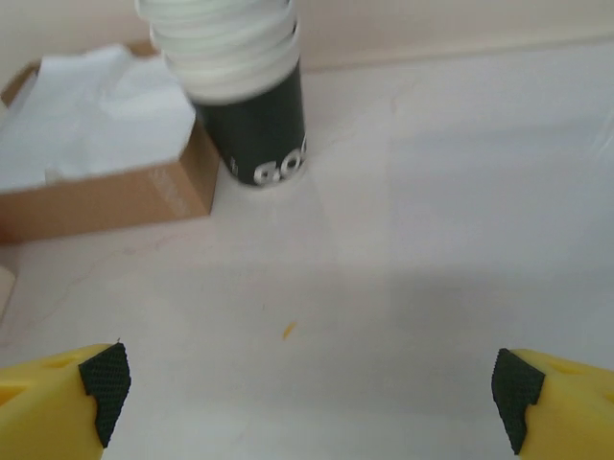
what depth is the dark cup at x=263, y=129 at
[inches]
10.2 inches
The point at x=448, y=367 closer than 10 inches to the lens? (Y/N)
Y
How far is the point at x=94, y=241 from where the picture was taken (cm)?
29.6 centimetres
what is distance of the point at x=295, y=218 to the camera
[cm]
27.7 centimetres
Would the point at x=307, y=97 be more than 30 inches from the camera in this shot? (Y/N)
N
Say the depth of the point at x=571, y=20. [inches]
14.9 inches
